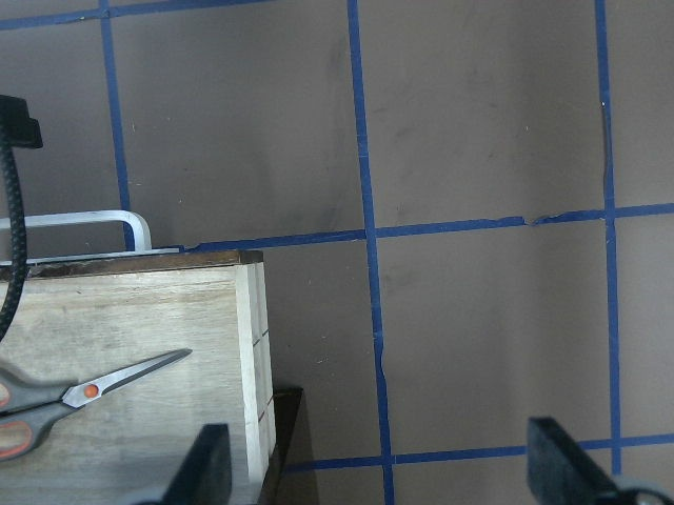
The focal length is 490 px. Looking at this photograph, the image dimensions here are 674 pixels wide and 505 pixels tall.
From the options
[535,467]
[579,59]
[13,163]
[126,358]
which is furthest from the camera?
[579,59]

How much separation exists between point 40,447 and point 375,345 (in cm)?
30.2

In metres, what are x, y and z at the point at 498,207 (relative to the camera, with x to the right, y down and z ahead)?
(0.159, -0.046, 0.485)

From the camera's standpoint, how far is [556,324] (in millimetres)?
494

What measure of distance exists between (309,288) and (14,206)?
10.91 inches

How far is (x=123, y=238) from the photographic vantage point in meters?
0.49

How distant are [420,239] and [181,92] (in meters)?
0.28

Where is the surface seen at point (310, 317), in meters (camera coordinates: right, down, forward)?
(-0.029, 0.064, 0.498)

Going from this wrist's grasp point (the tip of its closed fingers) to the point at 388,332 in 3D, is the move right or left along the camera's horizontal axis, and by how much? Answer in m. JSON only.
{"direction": "right", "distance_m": 0.039}

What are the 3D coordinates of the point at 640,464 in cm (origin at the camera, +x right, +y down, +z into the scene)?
(31.5, 21.9, 50.5)

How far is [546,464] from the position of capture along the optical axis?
132 millimetres

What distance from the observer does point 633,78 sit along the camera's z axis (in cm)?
47.1

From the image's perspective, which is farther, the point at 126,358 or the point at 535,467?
the point at 126,358

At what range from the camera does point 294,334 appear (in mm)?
500

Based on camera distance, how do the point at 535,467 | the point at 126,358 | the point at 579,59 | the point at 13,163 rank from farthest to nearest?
the point at 579,59, the point at 126,358, the point at 13,163, the point at 535,467

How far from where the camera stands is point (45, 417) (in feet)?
1.23

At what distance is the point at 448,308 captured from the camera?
0.49 metres

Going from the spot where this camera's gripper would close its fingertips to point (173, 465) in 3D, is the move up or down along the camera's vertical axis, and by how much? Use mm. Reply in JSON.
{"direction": "down", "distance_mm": 108}

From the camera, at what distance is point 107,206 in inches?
19.35

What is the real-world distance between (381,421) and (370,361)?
0.07 m

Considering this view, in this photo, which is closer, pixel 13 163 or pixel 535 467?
pixel 535 467

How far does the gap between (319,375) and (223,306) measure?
0.544ft

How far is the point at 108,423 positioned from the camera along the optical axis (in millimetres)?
381

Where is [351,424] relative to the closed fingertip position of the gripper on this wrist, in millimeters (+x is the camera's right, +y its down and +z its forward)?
(1, 119, 347)

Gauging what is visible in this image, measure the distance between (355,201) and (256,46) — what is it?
0.584ft

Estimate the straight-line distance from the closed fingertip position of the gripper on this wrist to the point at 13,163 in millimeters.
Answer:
264
